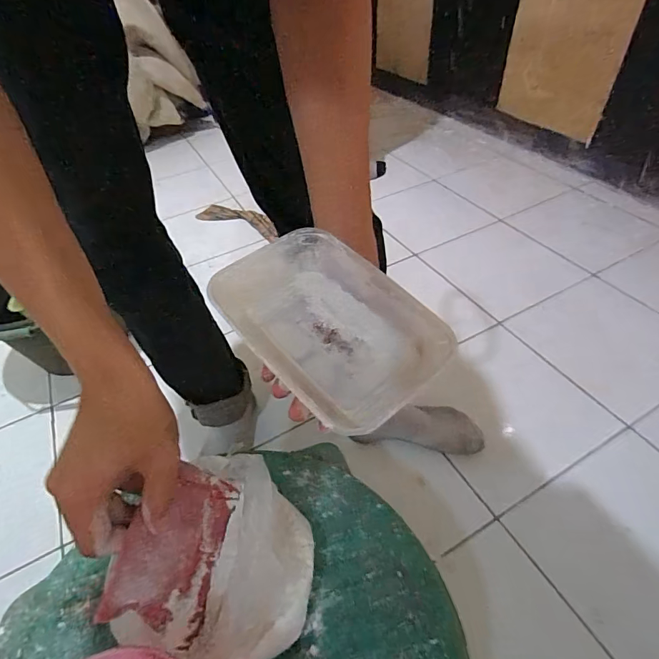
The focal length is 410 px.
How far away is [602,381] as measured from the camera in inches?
36.26

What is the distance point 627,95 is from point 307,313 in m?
1.309

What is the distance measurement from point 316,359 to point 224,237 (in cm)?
104.4

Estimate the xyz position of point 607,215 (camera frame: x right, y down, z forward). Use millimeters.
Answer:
(804, -330, 1185)

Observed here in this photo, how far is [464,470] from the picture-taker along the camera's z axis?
660 mm

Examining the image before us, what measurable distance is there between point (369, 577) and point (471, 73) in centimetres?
174.2

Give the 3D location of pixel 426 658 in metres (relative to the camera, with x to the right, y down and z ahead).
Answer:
(0.072, 0.244, 0.304)

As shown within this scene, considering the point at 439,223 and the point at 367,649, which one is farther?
the point at 439,223

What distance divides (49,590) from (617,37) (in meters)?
1.581

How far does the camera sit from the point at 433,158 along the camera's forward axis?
5.285ft

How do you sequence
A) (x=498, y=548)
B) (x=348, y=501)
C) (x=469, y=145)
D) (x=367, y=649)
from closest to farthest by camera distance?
1. (x=367, y=649)
2. (x=348, y=501)
3. (x=498, y=548)
4. (x=469, y=145)

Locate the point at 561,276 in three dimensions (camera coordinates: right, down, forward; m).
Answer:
(0.603, -0.137, 1.063)

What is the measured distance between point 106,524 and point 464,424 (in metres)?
0.574

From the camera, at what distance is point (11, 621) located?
0.351 m

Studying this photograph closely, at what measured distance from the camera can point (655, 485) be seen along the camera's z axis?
65.1cm

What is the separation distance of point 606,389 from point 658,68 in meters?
0.851

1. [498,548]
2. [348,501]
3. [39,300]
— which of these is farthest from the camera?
[498,548]

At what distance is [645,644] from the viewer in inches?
19.49

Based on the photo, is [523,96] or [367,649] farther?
[523,96]

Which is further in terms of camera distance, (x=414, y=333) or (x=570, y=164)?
(x=570, y=164)

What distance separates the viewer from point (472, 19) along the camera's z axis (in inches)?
56.93

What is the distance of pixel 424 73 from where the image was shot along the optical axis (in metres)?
1.685

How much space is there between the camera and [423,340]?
306mm
